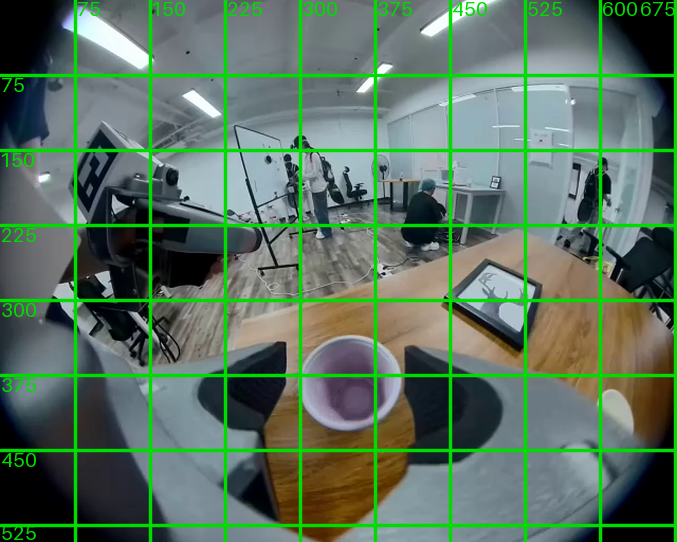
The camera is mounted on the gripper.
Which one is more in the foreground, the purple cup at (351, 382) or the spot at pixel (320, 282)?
The purple cup at (351, 382).
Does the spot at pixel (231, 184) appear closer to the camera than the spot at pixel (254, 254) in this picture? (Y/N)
N.
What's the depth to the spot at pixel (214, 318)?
1.38 m.
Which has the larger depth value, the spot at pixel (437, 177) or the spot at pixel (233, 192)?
The spot at pixel (233, 192).
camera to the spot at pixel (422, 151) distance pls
2.99 m.
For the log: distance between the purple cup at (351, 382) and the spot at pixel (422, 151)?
4.40 m.
